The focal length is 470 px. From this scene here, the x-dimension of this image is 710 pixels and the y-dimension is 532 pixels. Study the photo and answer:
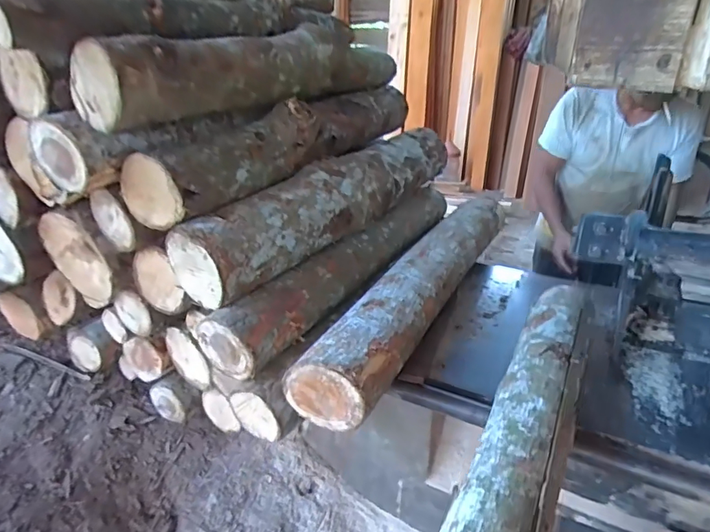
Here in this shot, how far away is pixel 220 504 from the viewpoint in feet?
4.551

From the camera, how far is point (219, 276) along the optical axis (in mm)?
961

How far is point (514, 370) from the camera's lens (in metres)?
0.933

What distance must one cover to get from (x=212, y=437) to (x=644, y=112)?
1.710 meters

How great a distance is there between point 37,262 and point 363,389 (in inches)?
42.77

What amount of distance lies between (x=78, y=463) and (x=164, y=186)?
3.058ft

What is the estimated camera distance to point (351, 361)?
873 millimetres

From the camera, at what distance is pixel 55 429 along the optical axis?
55.25 inches

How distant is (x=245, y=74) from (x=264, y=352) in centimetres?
62.6

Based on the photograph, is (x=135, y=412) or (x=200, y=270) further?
(x=135, y=412)

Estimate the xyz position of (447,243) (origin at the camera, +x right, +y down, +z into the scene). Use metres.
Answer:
(0.273, -0.067, 1.367)

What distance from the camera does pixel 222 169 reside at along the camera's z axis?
3.498ft

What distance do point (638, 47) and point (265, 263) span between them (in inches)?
30.51

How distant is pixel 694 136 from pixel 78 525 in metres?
2.160

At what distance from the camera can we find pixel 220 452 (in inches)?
58.28

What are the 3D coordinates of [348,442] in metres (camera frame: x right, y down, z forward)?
(-0.018, 0.529, 1.398)

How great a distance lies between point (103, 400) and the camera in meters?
1.524

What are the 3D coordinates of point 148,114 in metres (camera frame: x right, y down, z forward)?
(-0.395, -0.291, 0.893)

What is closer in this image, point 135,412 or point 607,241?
point 607,241

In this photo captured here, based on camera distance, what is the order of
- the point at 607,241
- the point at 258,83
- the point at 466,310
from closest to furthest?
the point at 607,241 → the point at 258,83 → the point at 466,310

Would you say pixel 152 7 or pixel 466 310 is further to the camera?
pixel 466 310

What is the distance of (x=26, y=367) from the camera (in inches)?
60.29

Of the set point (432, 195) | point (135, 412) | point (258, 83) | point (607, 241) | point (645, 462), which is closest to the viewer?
point (645, 462)
